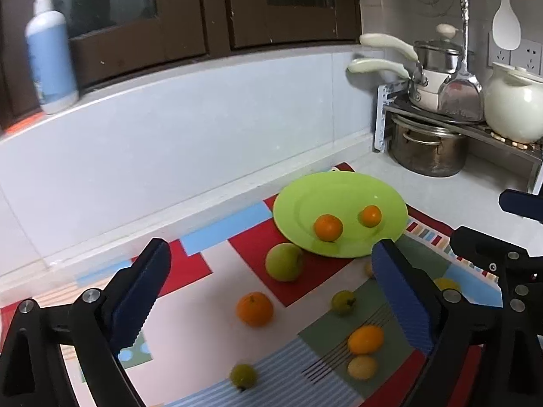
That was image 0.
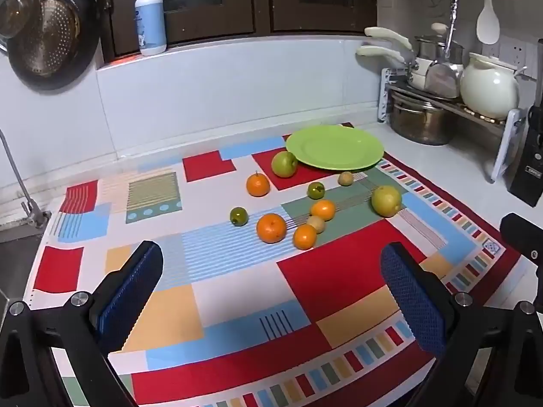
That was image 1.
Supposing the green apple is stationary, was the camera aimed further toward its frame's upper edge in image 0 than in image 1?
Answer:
yes
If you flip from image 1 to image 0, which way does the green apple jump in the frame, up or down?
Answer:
down
